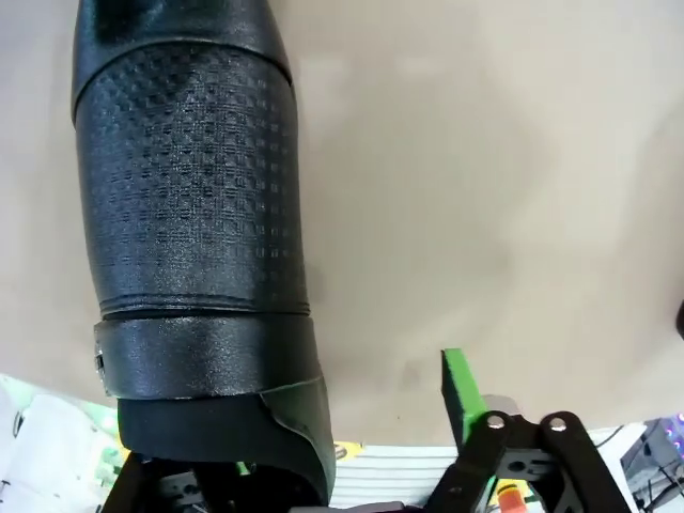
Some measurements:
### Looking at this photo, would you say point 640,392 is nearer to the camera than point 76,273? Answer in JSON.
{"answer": false}

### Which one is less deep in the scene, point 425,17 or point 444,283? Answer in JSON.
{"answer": "point 425,17"}

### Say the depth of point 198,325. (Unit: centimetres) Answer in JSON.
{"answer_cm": 9.3}

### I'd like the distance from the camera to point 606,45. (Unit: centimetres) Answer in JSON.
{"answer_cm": 12.5}

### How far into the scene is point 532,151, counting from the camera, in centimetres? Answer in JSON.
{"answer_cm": 15.3}

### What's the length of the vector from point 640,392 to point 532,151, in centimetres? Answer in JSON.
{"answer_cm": 25.0}

